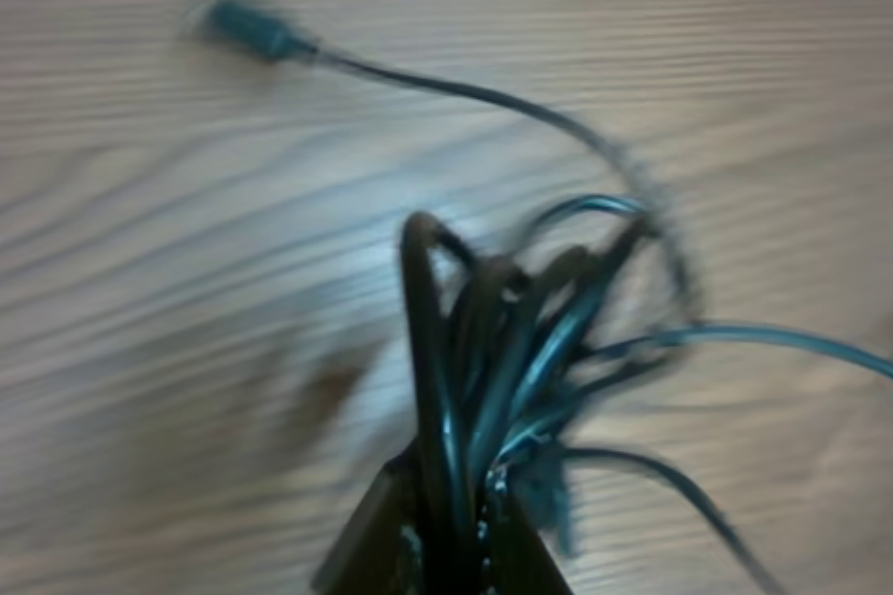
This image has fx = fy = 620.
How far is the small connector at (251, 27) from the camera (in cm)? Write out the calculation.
Real span: about 4.0 cm
Opposite edges: (208, 7), (313, 55)
Apparent span = sqrt((313 - 208)^2 + (55 - 7)^2) = 115 px
Depth = focal length * real span / apparent span = 620 * 4.0 / 115 = 21.6 cm
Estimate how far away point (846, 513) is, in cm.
25.5
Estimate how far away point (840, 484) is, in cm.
25.6
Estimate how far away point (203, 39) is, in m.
0.22
